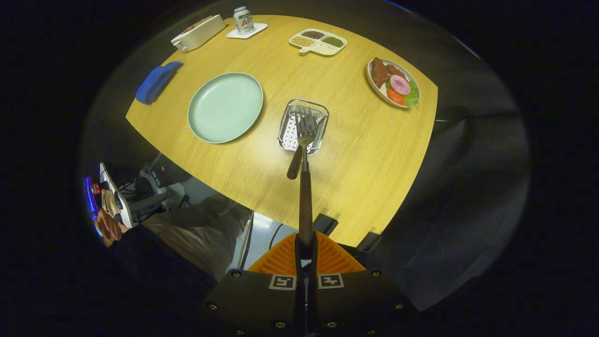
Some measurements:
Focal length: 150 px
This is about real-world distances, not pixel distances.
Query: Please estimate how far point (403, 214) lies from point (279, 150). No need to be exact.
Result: Approx. 644 mm.
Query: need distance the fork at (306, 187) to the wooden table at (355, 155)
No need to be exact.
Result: Approx. 251 mm.
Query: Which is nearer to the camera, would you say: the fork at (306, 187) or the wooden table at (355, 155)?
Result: The fork.
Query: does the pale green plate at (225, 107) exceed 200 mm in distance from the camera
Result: Yes.
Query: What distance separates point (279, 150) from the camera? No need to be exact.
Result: Approx. 356 mm.
